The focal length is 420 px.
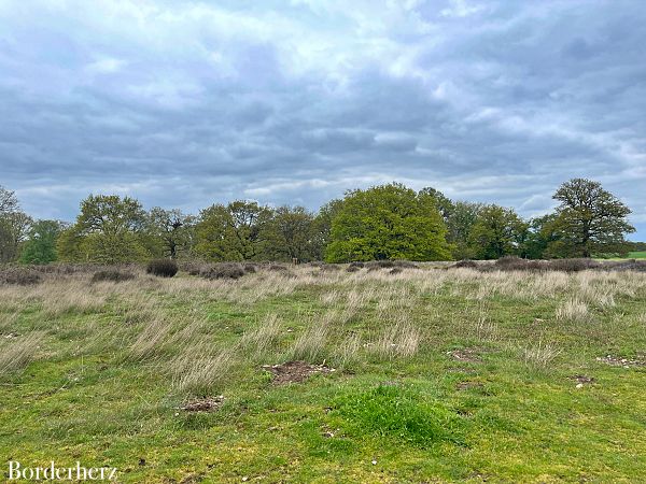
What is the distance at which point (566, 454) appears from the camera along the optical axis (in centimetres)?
393

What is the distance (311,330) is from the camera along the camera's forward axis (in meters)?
8.58

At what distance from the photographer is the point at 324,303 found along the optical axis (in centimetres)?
1299

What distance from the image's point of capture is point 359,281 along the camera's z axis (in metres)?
18.8

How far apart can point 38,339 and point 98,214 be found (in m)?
38.3

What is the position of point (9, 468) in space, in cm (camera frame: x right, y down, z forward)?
(-283, 204, 383)

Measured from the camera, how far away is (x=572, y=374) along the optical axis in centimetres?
638

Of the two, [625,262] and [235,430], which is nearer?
[235,430]

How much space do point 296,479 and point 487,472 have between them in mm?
1617

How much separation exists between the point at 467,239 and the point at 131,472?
202 feet

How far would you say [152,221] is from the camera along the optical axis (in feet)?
173

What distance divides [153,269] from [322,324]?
61.2 feet

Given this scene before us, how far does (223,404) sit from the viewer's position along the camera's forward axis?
519cm

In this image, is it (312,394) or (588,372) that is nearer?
(312,394)

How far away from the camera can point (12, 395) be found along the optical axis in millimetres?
5770

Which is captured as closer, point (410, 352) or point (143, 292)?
point (410, 352)

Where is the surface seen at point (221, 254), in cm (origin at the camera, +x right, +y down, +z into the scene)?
(-1183, 144, 4938)

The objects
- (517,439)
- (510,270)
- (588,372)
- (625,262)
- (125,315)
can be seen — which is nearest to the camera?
(517,439)

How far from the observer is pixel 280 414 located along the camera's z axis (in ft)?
16.0

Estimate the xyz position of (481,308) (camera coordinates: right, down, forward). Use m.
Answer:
(4.47, 1.87, 11.96)

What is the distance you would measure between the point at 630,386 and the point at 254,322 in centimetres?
749

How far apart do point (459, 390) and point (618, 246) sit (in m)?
49.7

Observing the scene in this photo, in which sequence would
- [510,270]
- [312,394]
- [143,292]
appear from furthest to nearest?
[510,270]
[143,292]
[312,394]
